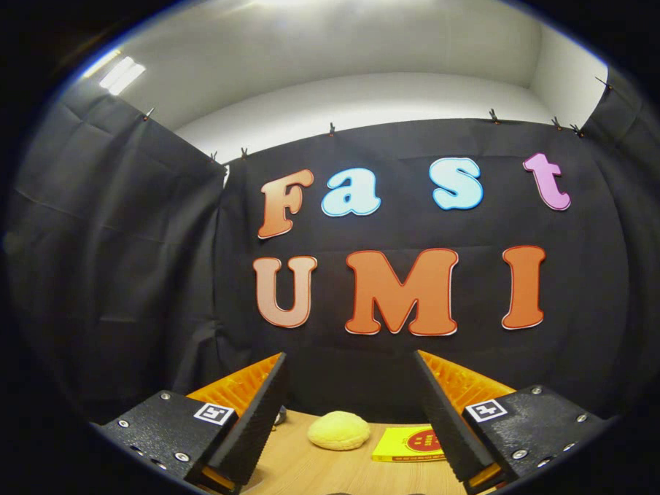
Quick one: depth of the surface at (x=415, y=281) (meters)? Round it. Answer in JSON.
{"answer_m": 0.74}
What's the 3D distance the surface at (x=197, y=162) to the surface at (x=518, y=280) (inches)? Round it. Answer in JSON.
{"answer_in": 68}
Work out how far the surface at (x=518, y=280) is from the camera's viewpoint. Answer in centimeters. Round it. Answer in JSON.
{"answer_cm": 59}
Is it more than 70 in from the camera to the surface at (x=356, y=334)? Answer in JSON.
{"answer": false}
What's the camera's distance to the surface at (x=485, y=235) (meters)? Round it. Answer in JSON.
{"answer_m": 0.68}
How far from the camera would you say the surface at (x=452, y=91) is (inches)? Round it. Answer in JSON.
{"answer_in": 59}
